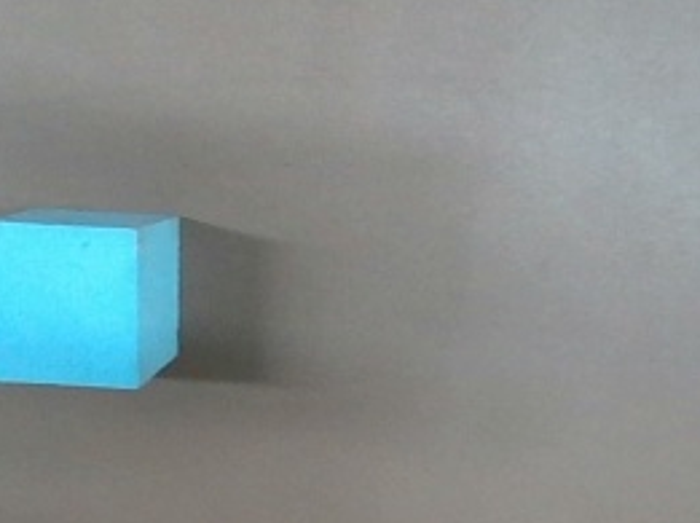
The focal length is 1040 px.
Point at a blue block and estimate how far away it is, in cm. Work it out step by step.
Pixel: (76, 282)
Endpoints: (76, 213), (76, 384)
Span in pixels = 384 - 213 = 171 px
Real span ≈ 6.3 cm
Distance = focal length * real span / span in pixels = 1040 * 6.3 / 171 = 38.3 cm
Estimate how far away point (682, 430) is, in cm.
44.2
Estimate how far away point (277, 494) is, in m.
0.449
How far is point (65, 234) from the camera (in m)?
0.368
